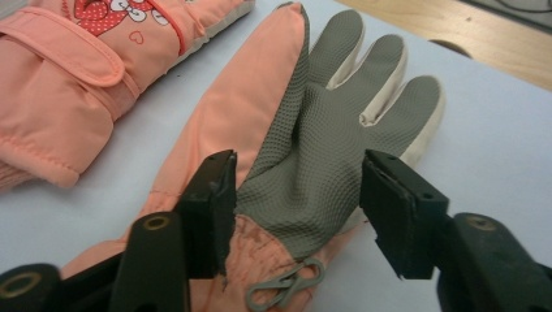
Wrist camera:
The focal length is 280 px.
From the camera's viewpoint, is the palm-up glove at x=306, y=148 closer in than the point at x=307, y=290? True or false? false
what's the real distance the point at x=428, y=206 to the palm-up glove at x=306, y=148
Answer in centimetres. Reply in plain English. About 6.6 cm apart.
hey which is further back, the point at x=464, y=83 or the point at x=449, y=196
Reply in plain English. the point at x=464, y=83
If I'm looking through this camera, how far away is the point at x=409, y=134, in centimetres? Reply in plain English. Somewhere near 15.5 cm.
